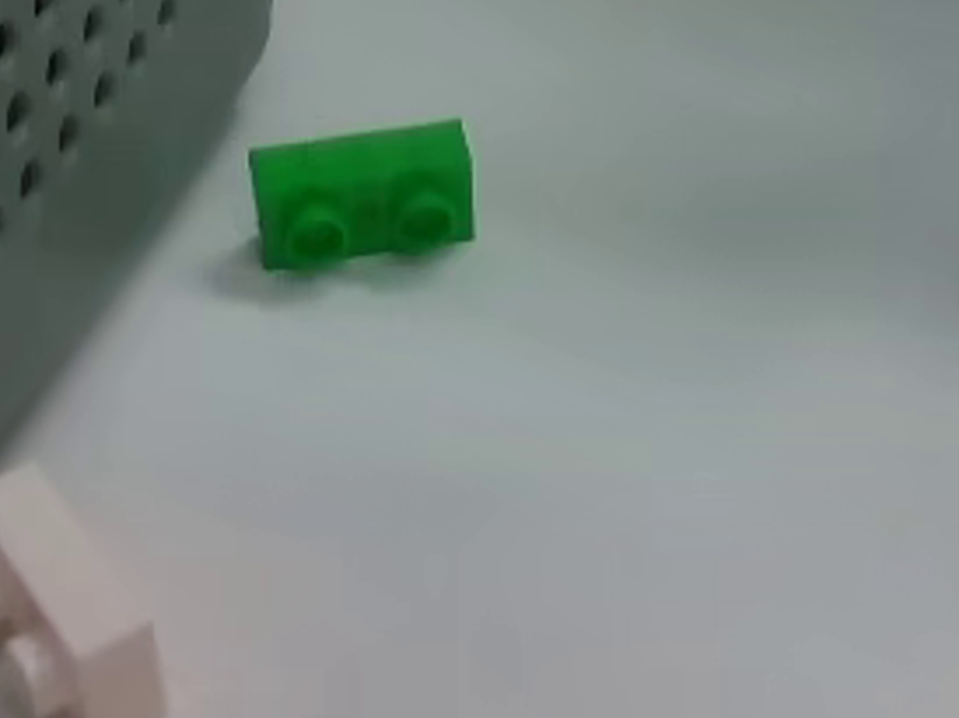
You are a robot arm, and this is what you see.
Carrying the green block @ (369, 194) to the white block @ (33, 586) means a horizontal move to the left in the frame.
Considering only the image's vertical axis, the way the green block @ (369, 194) lies from the white block @ (33, 586) is up.
